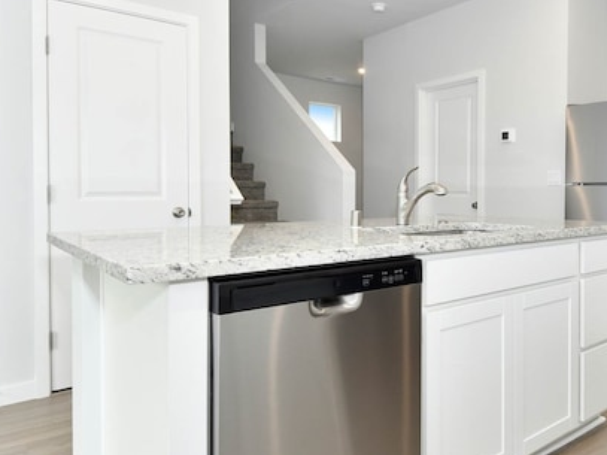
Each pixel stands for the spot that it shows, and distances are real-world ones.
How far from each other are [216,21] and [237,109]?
2.69 m

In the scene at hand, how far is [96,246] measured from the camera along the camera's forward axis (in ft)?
4.47

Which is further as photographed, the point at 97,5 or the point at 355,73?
the point at 355,73

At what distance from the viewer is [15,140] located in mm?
2731

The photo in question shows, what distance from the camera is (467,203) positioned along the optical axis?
4.52 meters

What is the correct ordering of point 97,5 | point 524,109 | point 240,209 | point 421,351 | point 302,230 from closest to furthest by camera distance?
point 421,351 → point 302,230 → point 97,5 → point 524,109 → point 240,209

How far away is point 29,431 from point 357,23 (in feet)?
14.1

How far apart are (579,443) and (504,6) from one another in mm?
3361

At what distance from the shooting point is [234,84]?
5.88m

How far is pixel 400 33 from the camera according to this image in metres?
5.11

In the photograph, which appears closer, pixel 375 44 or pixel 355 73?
pixel 375 44

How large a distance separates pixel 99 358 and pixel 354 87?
7.98m

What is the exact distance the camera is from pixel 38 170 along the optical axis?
274 centimetres

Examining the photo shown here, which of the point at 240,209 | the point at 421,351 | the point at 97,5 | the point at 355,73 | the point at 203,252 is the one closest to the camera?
the point at 203,252

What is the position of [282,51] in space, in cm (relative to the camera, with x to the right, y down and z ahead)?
(-25, -223, 658)

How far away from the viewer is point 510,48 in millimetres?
3976

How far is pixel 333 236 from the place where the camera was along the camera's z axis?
1595 mm

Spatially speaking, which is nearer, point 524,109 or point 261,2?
point 524,109

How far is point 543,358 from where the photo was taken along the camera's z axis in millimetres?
1778

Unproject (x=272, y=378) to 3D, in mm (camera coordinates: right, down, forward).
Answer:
(-63, 326, 1177)

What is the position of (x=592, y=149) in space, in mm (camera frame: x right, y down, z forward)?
(1938, -517, 3278)

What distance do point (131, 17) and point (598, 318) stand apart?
9.09 feet

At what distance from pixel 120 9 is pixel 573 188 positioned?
303 centimetres
